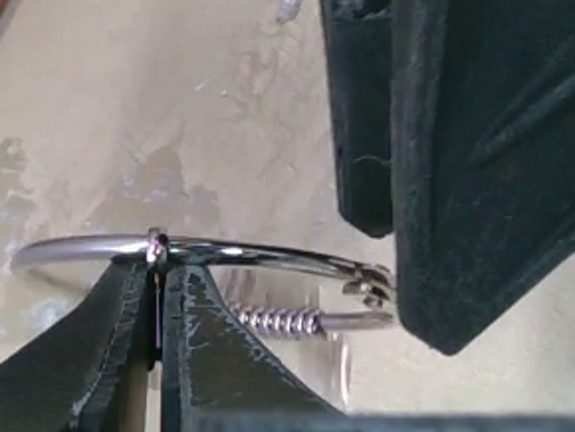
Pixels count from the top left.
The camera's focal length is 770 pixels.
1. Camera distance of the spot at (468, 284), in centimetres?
roughly 13.0 cm
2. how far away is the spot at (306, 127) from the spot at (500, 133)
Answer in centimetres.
roughly 21.6 cm
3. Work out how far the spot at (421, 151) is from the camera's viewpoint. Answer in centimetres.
roughly 11.6 cm
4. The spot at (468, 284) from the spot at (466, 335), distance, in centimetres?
roughly 1.1 cm
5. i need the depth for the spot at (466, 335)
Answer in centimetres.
roughly 13.5 cm
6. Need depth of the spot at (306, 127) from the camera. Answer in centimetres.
roughly 33.0 cm
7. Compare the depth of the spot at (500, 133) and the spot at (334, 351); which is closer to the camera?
the spot at (500, 133)
